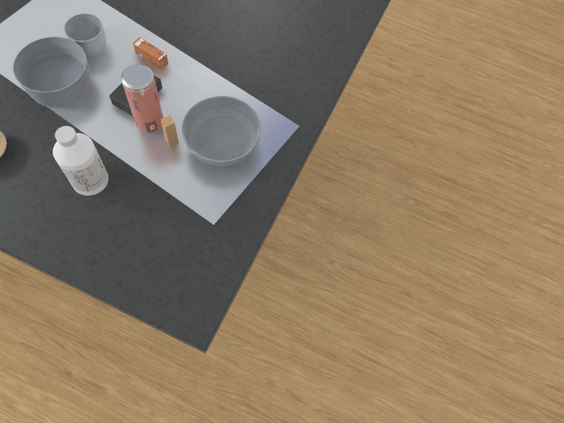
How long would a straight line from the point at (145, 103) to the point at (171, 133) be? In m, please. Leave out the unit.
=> 0.069
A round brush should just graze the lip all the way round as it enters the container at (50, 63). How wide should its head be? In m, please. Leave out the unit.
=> 0.128
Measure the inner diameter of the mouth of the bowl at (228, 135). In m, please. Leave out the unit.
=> 0.134
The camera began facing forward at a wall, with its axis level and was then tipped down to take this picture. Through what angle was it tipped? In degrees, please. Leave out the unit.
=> 64
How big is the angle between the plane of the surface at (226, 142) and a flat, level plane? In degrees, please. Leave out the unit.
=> 0
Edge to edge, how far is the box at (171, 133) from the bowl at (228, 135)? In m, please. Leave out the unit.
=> 0.011
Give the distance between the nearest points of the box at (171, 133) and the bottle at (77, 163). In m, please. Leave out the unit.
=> 0.120
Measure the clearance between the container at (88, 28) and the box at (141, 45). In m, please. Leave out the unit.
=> 0.057
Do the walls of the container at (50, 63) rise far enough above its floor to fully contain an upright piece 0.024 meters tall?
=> yes
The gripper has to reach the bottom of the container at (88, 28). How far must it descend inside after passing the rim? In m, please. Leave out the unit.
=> 0.047
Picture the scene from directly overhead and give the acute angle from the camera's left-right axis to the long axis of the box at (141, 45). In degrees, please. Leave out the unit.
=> 36
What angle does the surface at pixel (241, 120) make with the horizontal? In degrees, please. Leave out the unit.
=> 49
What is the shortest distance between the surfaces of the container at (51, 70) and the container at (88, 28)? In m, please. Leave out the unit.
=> 0.006
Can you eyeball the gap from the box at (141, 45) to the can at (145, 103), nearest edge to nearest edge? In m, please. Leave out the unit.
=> 0.099
